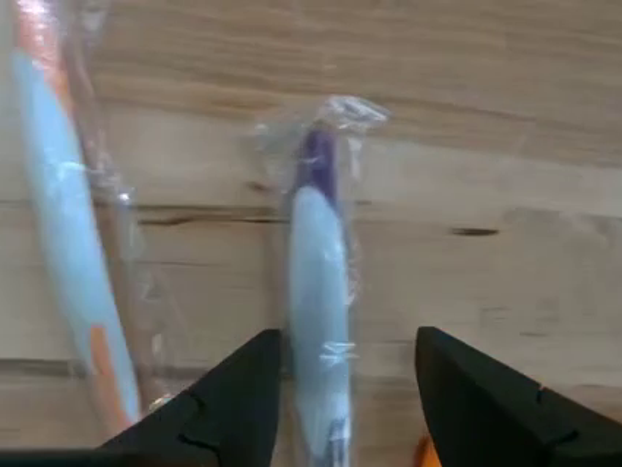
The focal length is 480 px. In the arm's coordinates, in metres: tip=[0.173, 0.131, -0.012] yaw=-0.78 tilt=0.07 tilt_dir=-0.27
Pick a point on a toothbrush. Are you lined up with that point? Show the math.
Toothbrush: pixel (319, 337)
Going straight down, the gripper lands at: (357, 343)
Gap right in the picture: about -0.009 m
Gap up in the picture: about 0.004 m
Picture right, in the arm's axes = (cos(yaw), sin(yaw)) = (cos(-0.78), sin(-0.78)) = (0.711, -0.703)
Picture up, in the arm's axes = (-sin(yaw), cos(yaw)) = (0.703, 0.711)
Move = gap right * picture right + gap up * picture up = -0.009 * (0.711, -0.703) + 0.004 * (0.703, 0.711) = (-0.004, 0.009) m
Goal = tip + move = (0.173, 0.131) + (-0.004, 0.009) = (0.169, 0.140) m
Distance to move = sqrt((-0.004)^2 + 0.009^2) = 0.010 m
Lined up (within 0.02 m)? 0.010 < 0.02, so yes
